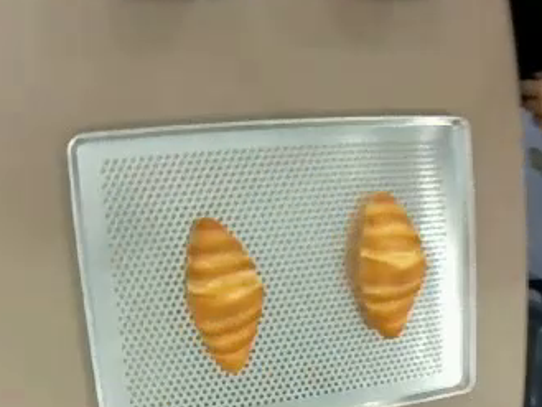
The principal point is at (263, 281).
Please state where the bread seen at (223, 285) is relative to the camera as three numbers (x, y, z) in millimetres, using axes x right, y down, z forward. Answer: (-36, 3, 525)
